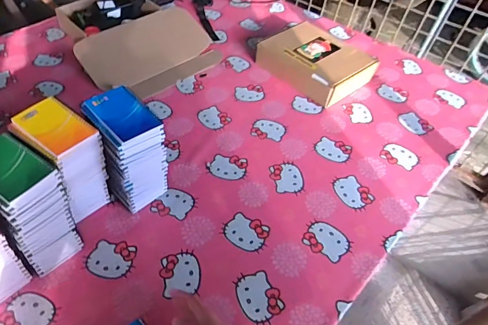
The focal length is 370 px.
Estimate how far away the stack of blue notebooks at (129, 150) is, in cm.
70.0
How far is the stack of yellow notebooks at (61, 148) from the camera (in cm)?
67.8
